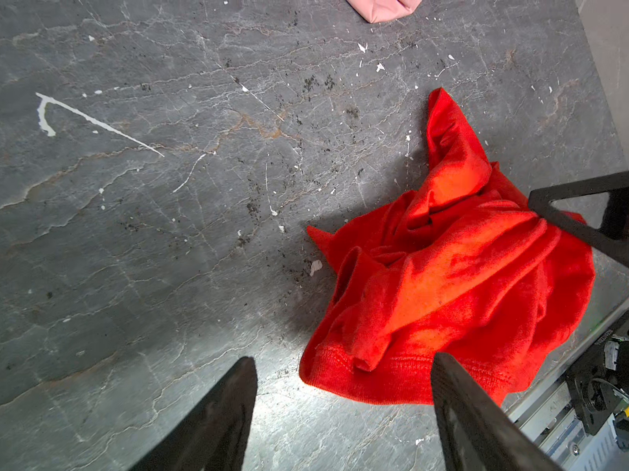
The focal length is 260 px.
Horizontal alignment with the red cloth @ (x=462, y=278) requires moving which way, left or right?
I'm going with right.

What's the range from the camera to the red cloth @ (x=462, y=278)?
Around 6.4 inches.

